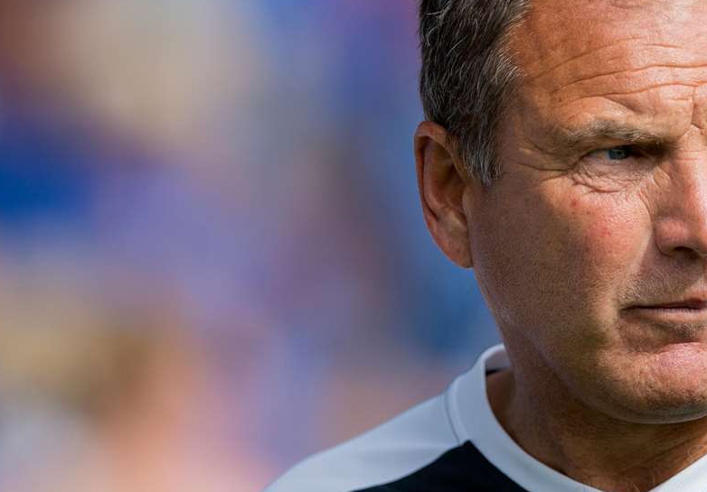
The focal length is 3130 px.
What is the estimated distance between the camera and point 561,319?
4564 millimetres

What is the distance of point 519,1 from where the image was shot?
473 cm

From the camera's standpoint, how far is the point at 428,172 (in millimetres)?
5241

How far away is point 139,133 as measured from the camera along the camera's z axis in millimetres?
9144

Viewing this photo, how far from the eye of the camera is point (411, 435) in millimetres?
5218

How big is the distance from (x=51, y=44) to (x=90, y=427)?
45.3 inches

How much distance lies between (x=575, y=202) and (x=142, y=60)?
479cm

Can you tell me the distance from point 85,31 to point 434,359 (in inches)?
54.9

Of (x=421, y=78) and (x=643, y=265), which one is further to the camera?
(x=421, y=78)

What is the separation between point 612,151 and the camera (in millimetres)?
4484

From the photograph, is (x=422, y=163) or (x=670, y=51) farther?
(x=422, y=163)

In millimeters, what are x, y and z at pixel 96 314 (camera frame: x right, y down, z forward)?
(-725, 194, 8881)

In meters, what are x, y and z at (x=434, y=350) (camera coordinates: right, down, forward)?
(0.23, 0.30, 9.06)

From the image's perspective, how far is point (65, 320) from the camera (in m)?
8.83

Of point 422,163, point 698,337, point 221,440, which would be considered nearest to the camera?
point 698,337

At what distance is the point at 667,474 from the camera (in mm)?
4643

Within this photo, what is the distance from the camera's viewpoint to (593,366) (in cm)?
453

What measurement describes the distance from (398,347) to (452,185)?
3.90 m

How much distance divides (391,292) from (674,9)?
461 cm

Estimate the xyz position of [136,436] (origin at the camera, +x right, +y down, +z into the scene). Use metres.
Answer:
(-0.60, 0.53, 8.73)

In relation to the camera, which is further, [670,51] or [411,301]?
[411,301]

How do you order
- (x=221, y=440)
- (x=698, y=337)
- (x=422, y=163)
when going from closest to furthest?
(x=698, y=337) → (x=422, y=163) → (x=221, y=440)

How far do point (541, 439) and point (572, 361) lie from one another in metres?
0.33
